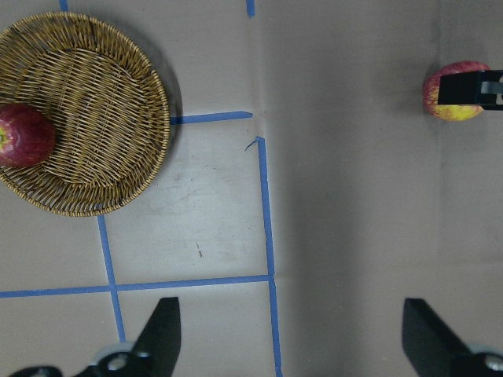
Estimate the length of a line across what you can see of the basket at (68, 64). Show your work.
Physical span ≈ 24.8 cm
Opposite edges: (84, 15), (84, 215)
Span in pixels = 215 - 15 = 200 px
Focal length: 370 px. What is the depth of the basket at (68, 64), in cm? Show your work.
Distance = focal length * physical span / span in pixels = 370 * 24.8 / 200 = 45.9 cm
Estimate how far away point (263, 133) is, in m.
0.492
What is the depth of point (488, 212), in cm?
51.6
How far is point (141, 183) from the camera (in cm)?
48.3
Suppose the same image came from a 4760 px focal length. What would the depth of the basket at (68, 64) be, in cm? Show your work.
Distance = focal length * physical span / span in pixels = 4760 * 24.8 / 200 = 590.2 cm
